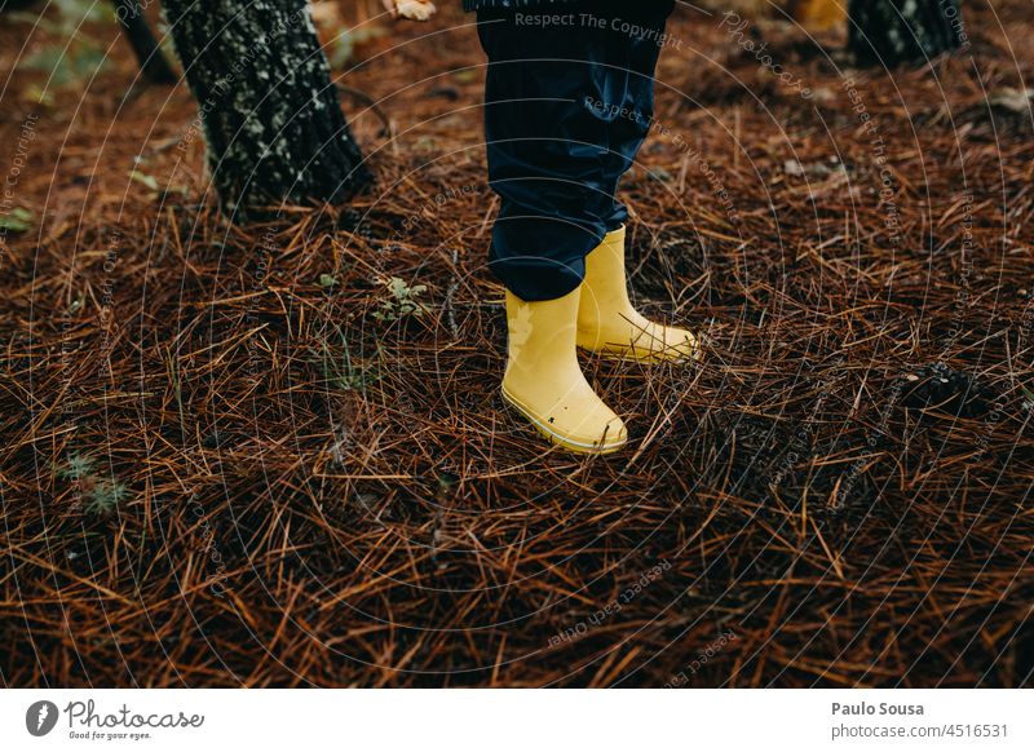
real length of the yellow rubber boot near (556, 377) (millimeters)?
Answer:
217 mm
